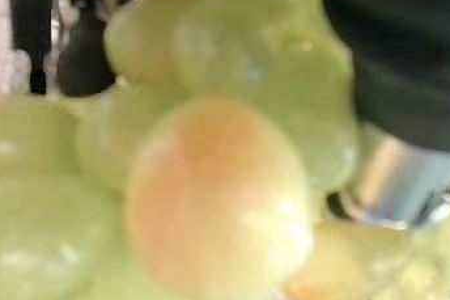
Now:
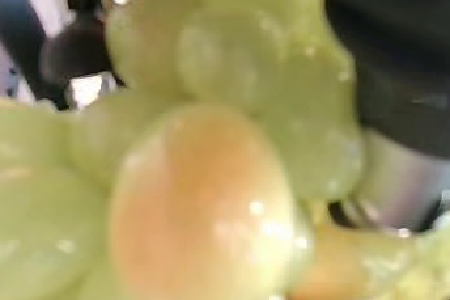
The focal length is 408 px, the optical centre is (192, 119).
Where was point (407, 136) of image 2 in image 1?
on the gripper
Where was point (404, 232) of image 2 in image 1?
on the gripper
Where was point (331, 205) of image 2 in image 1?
on the gripper
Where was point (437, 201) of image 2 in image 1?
on the gripper
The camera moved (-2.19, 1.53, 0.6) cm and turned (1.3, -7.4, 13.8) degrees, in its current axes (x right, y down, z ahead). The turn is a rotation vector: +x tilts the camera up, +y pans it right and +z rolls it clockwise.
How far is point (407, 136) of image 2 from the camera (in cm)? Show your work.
Match in image 1: it moves with the camera, so can't triangulate
Estimated depth ~ 6.8 cm
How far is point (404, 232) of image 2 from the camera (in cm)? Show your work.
Match in image 1: it moves with the camera, so can't triangulate
Estimated depth ~ 8.4 cm
